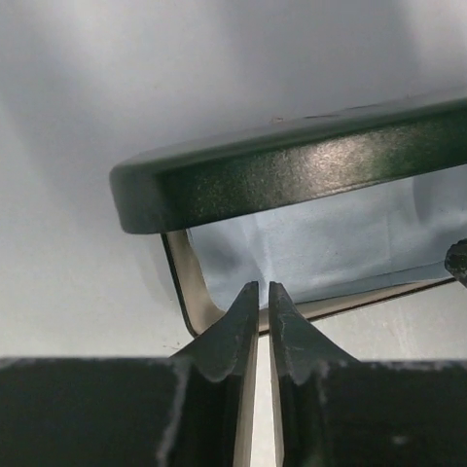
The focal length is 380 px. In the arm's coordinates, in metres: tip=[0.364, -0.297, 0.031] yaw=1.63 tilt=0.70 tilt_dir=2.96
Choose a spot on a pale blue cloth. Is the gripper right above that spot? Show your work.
Pale blue cloth: at (381, 235)
Going straight down, the gripper lands at: (255, 269)
Error right in the picture ≈ 0.059 m
Error up in the picture ≈ 0.012 m
Picture right, in the arm's axes = (cos(yaw), sin(yaw)) = (cos(1.63), sin(1.63)) = (-0.059, 0.998)
Picture up, in the arm's axes = (-sin(yaw), cos(yaw)) = (-0.998, -0.059)
Move = error right × picture right + error up × picture up = 0.059 × (-0.059, 0.998) + 0.012 × (-0.998, -0.059) = (-0.015, 0.058) m
New position = tip + move = (0.364, -0.297) + (-0.015, 0.058) = (0.349, -0.239) m
Length of the move = √((-0.015)² + 0.058²) = 0.060 m
Lined up (within 0.02 m)? 0.060 ≥ 0.02, so no
